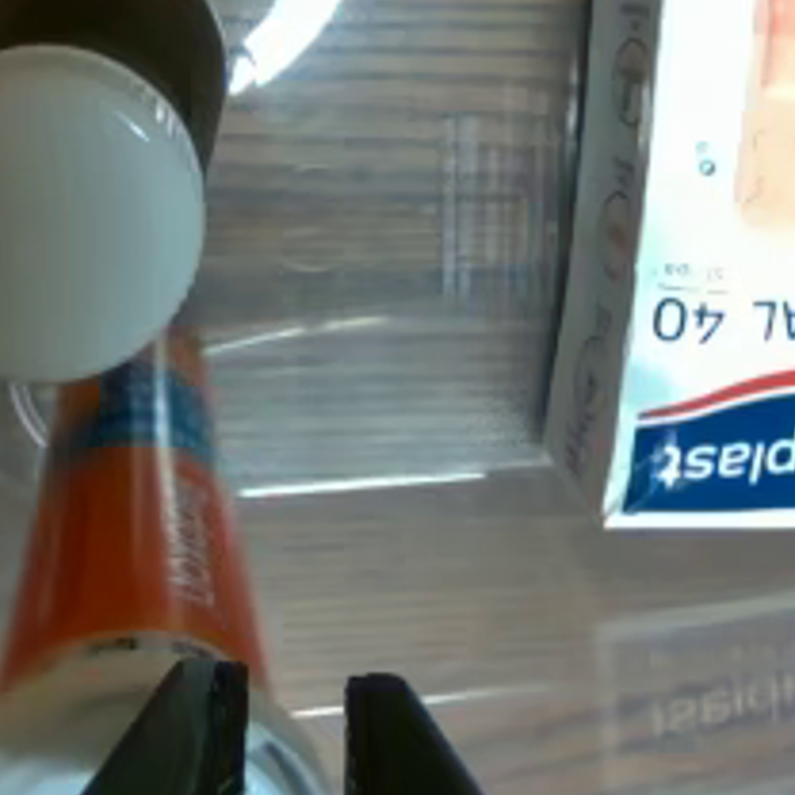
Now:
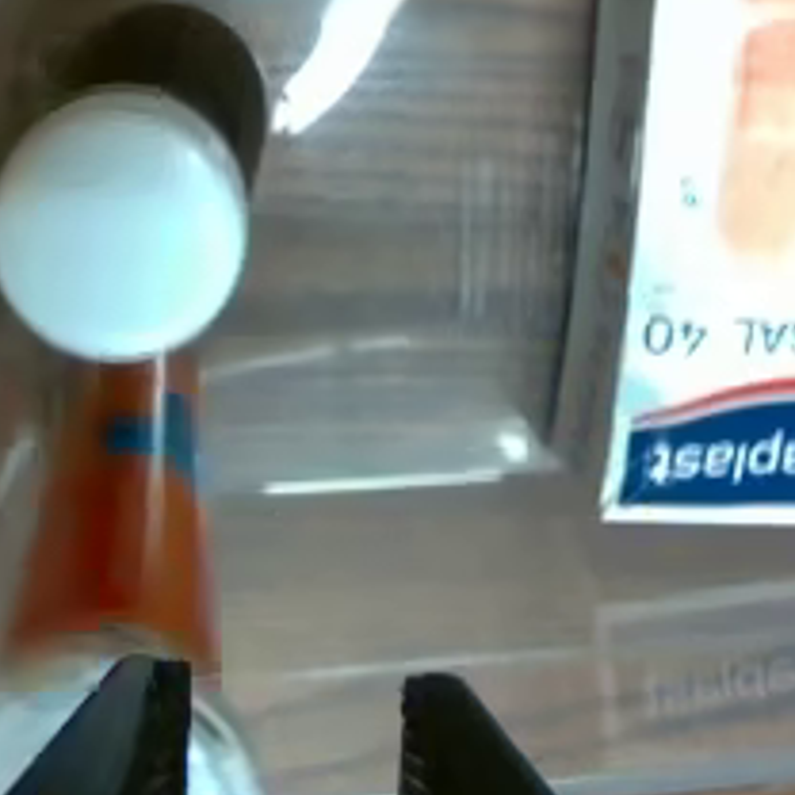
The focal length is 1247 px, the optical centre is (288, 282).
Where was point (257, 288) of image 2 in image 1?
[214, 268]
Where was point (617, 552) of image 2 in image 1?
[618, 562]
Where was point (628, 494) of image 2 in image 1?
[634, 500]
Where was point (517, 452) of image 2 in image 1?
[506, 448]
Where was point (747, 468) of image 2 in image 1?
[765, 467]
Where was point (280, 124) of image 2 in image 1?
[239, 83]
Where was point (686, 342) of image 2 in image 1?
[700, 327]
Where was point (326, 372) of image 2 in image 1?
[294, 362]
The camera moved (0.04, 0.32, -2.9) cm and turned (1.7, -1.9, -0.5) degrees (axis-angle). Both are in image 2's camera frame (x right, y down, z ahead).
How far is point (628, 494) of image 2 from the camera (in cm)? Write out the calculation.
In image 1: (634, 500)
Lens distortion: small
With the camera's turn undone = (634, 500) rotated by (-1.7, 1.9, 0.5) degrees = (679, 544)
Parallax in x = 679 - 628 = 51 px
Pixels from centre = 679 - 288 = 391 px
Depth = (focal length * move right - pixels from centre * move ahead) / parallax = (1247 * 0.04 - 391 * (-2.9)) / 51 = (49.88 - (-1133.9)) / 51 = 1183.78 / 51 = 23.2 cm
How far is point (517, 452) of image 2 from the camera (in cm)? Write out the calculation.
In image 1: (506, 448)
Lens distortion: small
With the camera's turn undone = (506, 448) rotated by (-1.7, 1.9, 0.5) degrees = (548, 489)
Parallax in y = 489 - 452 = 37 px
Pixels from centre = 489 - 282 = 207 px
Depth = (focal length * move down - pixels from centre * move ahead) / parallax = (1247 * 0.32 - 207 * (-2.9)) / 37 = (399.04 - (-600.3)) / 37 = 999.34 / 37 = 27.0 cm
